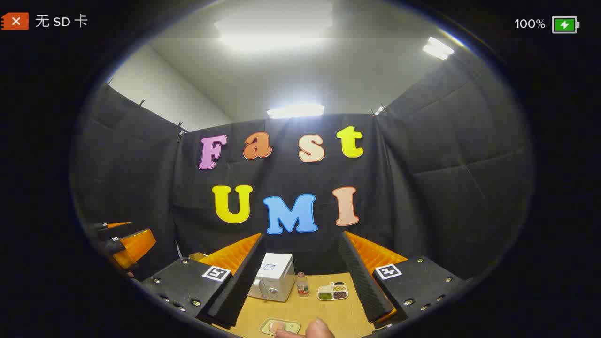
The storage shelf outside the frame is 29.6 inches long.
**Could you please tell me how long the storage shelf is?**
The storage shelf is 29.6 inches long.

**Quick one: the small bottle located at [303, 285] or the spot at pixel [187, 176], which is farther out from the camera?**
The spot at pixel [187, 176].

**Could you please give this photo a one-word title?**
Gripper

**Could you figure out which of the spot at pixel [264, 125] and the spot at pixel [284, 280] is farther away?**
The spot at pixel [264, 125].

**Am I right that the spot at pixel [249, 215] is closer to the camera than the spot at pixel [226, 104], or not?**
Yep.

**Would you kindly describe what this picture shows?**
A fisheye view shows a gripper with black and orange jaws over a table holding a white box and a few small items, with colorful letters spelling "Fast UMI" on a black backdrop behind.

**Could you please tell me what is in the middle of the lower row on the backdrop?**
A blue letter M

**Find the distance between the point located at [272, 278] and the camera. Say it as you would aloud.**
Forty-six centimetres.

